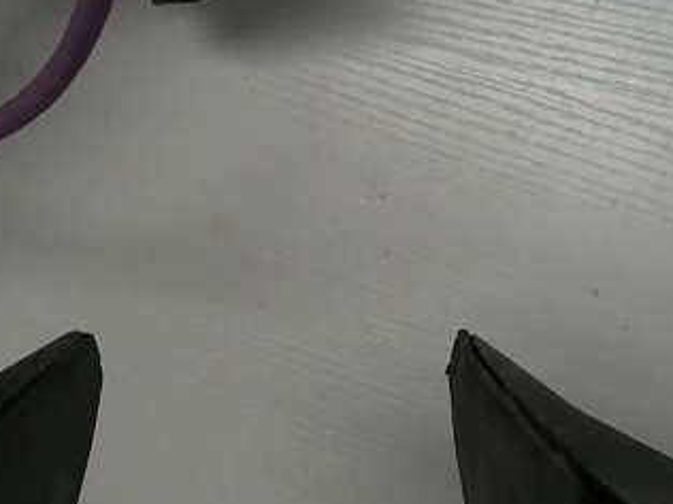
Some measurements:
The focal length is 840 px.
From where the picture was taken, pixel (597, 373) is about 31.8 cm away.
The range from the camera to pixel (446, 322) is 33.5 cm.
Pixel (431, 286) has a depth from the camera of 33.6 cm.
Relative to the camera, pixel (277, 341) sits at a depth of 35.7 cm.
